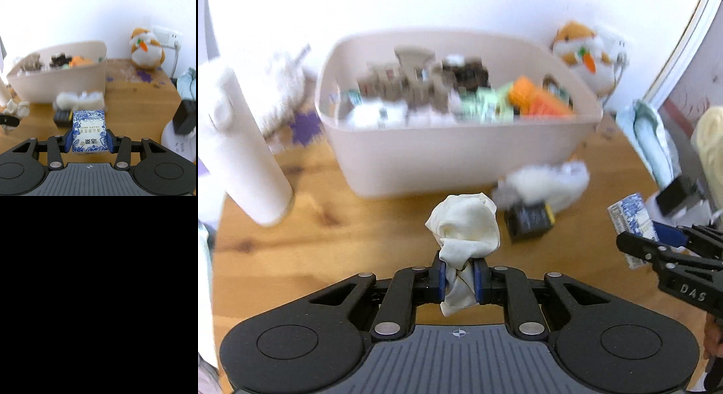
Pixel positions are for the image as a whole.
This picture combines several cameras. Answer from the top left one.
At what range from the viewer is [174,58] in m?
0.45

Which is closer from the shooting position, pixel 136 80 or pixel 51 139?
pixel 51 139

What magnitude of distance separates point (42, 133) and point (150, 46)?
428 millimetres

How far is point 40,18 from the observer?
14.49 inches

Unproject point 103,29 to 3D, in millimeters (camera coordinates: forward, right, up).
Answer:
(414, 28, 288)

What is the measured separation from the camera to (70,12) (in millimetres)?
363

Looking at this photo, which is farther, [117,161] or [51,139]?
[51,139]

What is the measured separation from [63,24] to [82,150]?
49.0 centimetres

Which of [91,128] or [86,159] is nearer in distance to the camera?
[91,128]

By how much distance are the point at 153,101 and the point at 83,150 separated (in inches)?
9.97

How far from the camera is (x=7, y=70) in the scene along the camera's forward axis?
38.2cm

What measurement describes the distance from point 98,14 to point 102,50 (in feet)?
0.62

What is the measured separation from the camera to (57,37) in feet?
1.44

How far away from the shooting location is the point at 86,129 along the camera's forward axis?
0.12 meters

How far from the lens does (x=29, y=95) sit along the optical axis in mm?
269

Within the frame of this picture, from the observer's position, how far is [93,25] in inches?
15.93

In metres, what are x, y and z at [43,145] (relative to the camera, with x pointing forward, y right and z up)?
(0.079, -0.044, -0.038)
